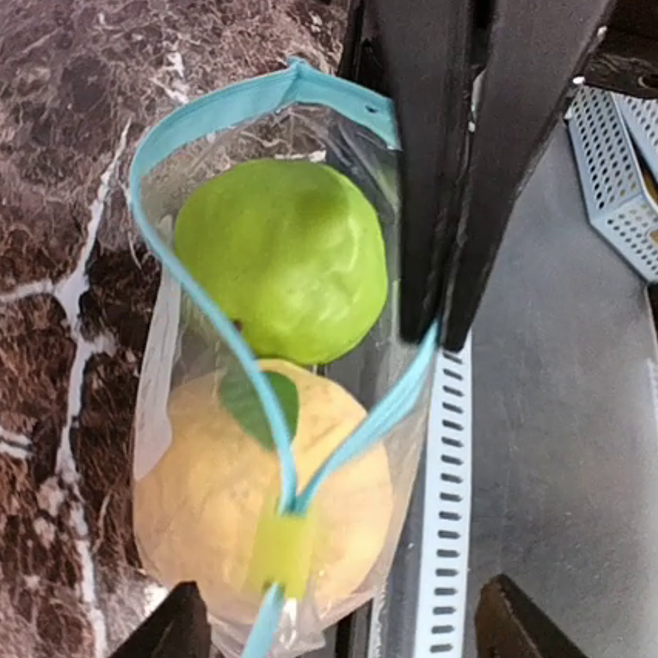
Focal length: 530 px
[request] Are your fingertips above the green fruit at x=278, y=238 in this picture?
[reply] no
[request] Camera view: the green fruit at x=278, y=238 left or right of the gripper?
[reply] left
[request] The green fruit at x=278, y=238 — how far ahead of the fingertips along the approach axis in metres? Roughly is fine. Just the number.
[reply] 0.08
